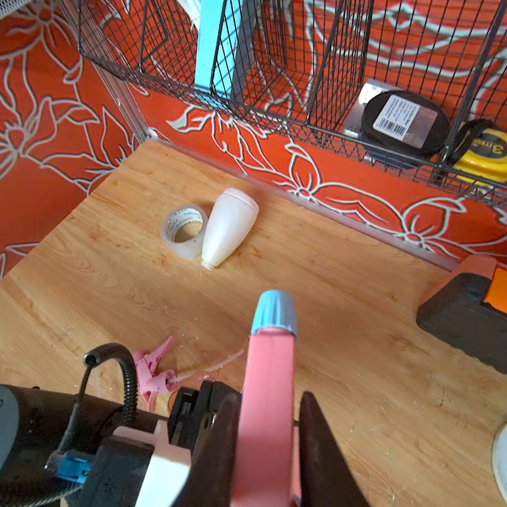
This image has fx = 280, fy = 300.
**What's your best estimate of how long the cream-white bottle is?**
Roughly 5.9 inches.

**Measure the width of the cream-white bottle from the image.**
Roughly 2.8 inches.

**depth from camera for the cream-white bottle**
Roughly 20.6 inches.

